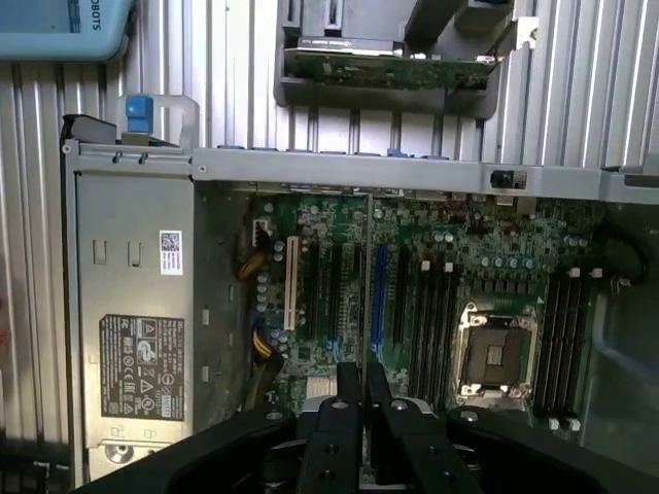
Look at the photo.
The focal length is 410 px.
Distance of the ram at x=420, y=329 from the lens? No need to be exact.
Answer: around 39 centimetres
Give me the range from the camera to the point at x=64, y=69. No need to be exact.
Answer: around 38 centimetres
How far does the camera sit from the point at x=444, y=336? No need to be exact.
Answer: around 39 centimetres
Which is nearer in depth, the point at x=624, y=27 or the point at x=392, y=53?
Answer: the point at x=392, y=53
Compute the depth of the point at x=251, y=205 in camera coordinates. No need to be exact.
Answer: around 37 centimetres
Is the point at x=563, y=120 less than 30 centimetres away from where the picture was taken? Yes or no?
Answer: no
